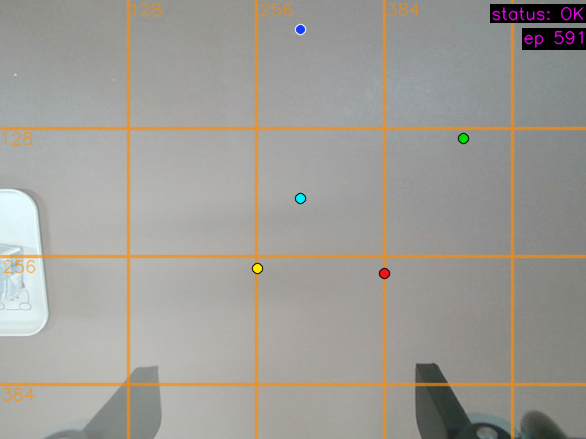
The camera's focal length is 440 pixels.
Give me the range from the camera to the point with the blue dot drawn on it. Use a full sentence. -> The point with the blue dot drawn on it lies at roughly 0.572 m from the camera.
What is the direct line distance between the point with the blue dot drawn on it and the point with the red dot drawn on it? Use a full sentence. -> The point with the red dot drawn on it lies at a distance from the point with the blue dot drawn on it of about 0.355 m.
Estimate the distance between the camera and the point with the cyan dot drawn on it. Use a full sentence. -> From the lens, the point with the cyan dot drawn on it is about 0.610 m away.
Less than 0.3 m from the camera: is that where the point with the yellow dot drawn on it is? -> nope
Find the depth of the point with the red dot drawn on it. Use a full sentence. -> From the lens, the point with the red dot drawn on it is about 0.618 m away.
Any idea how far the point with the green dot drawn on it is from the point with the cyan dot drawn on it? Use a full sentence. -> The Euclidean distance from the point with the green dot drawn on it to the point with the cyan dot drawn on it measures 0.238 m.
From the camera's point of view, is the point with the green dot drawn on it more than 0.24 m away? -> yep
